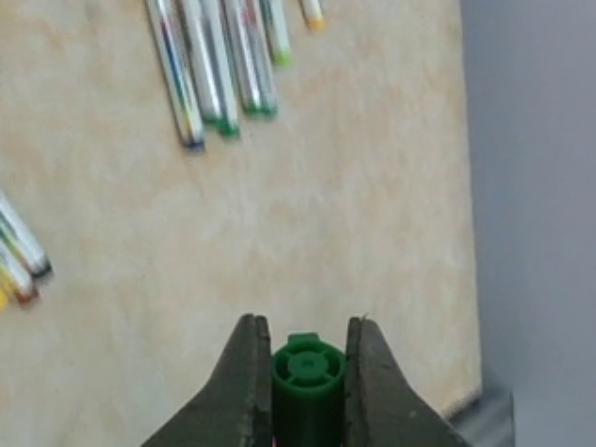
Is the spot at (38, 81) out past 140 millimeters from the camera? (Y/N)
Y
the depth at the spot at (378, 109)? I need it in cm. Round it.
Looks like 57 centimeters.
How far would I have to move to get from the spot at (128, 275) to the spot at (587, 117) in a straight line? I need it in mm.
514 millimeters or so.
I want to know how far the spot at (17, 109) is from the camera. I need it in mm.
Its depth is about 306 millimeters.
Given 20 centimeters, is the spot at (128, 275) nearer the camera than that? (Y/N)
N
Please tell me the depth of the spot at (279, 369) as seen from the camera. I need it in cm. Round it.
Roughly 12 centimeters.
